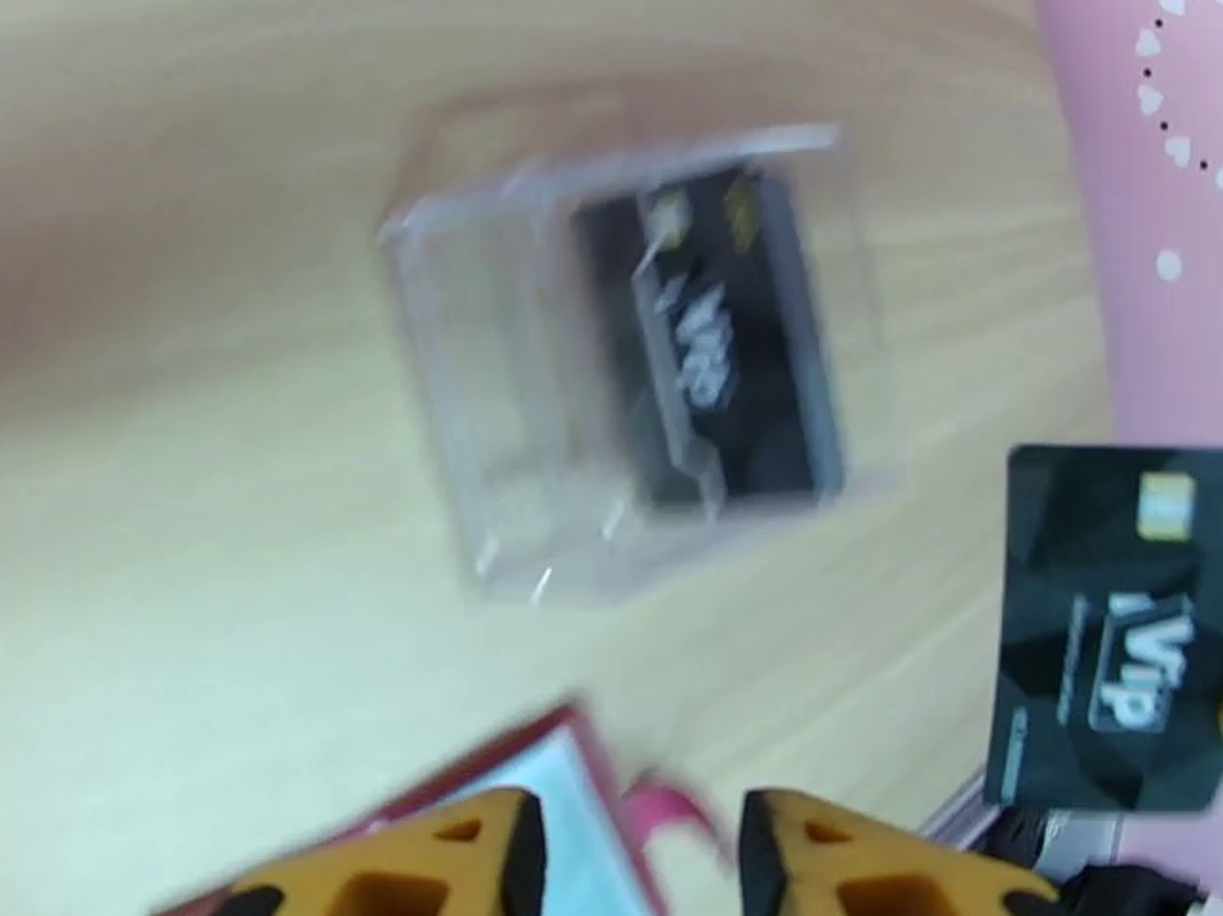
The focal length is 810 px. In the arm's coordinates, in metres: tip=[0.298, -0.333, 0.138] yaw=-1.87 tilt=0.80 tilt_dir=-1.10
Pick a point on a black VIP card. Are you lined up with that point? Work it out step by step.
Black VIP card: pixel (1153, 560)
Where the gripper would land if it went straight down: (331, 626)
Gap right in the picture ≈ 0.075 m
Gap up in the picture ≈ 0.028 m
Picture right, in the arm's axes = (cos(yaw), sin(yaw)) = (cos(-1.87), sin(-1.87)) = (-0.295, -0.956)
Picture up, in the arm's axes = (-sin(yaw), cos(yaw)) = (0.956, -0.295)
Move = gap right · picture right + gap up · picture up = 0.075 · (-0.295, -0.956) + 0.028 · (0.956, -0.295) = (0.005, -0.080) m
Goal = tip + move = (0.298, -0.333) + (0.005, -0.080) = (0.303, -0.413) m
Length of the move = √(0.005² + (-0.080)²) = 0.080 m
Lined up (within 0.02 m)? 0.080 ≥ 0.02, so no
